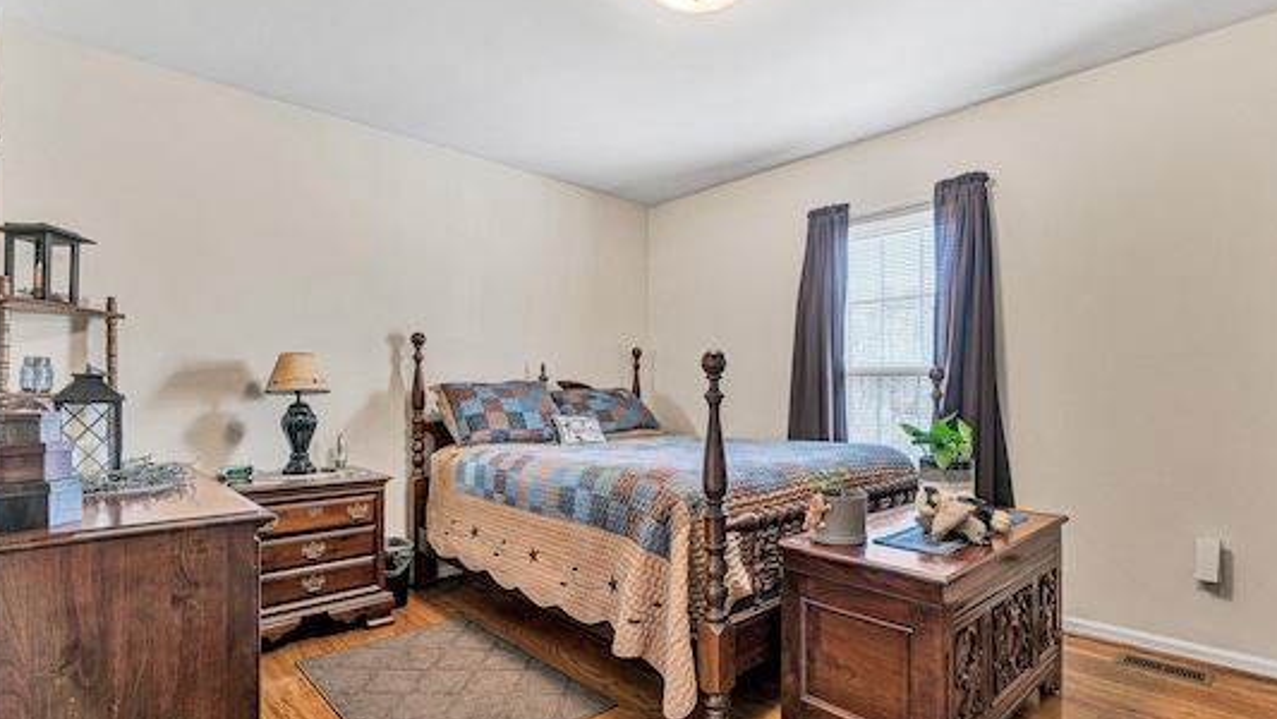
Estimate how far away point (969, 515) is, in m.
1.936
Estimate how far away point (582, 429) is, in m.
3.773
